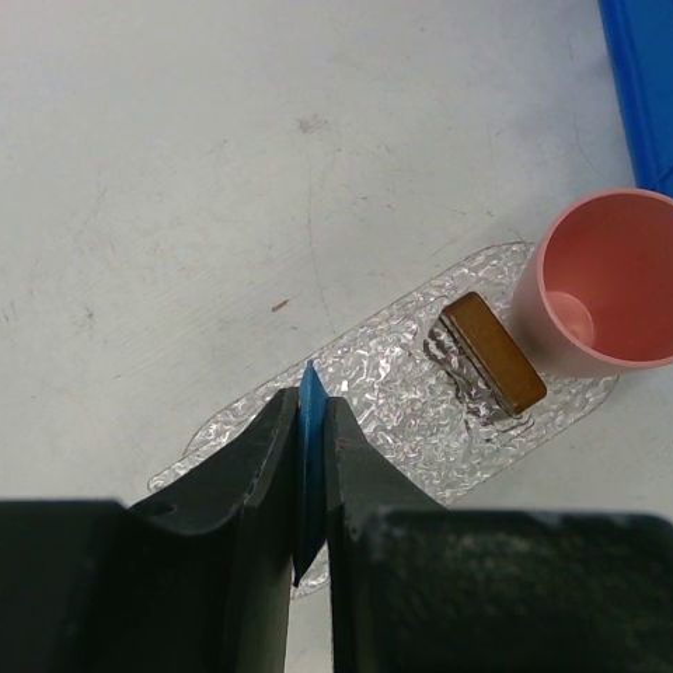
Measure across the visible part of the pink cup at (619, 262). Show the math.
Actual size ≈ 8.0 cm
Edge pixels: (619, 189), (619, 372)
Apparent size = 372 - 189 = 183 px
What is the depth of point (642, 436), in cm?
31.8
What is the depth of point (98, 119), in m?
0.389
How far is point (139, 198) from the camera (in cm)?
37.3
